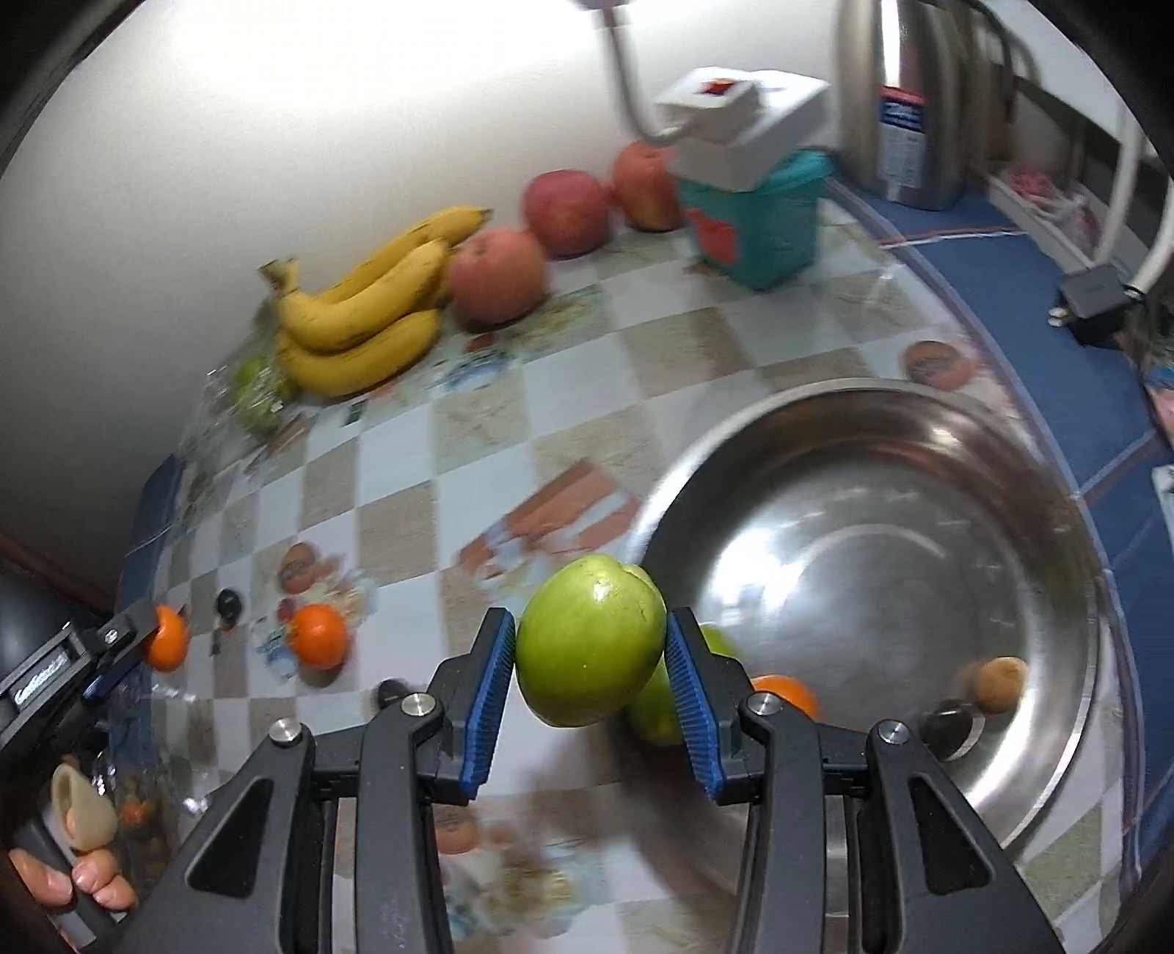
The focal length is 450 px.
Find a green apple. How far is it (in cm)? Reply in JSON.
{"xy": [593, 624], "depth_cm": 10.6}
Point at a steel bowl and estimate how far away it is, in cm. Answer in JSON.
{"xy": [870, 538], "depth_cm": 17.7}
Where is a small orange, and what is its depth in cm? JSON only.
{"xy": [320, 641], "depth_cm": 21.5}
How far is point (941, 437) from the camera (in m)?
0.163
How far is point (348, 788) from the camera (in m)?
0.061
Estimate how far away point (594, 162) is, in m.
0.314
